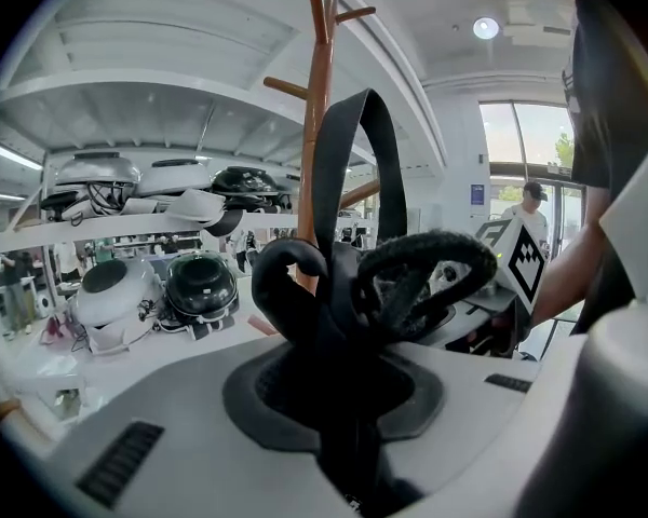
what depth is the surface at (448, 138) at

3018 millimeters

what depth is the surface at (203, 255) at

723 millimeters

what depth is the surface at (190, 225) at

375 millimeters

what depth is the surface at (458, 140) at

2901 millimeters

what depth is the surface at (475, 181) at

2981 millimeters

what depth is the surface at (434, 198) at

3676 millimeters

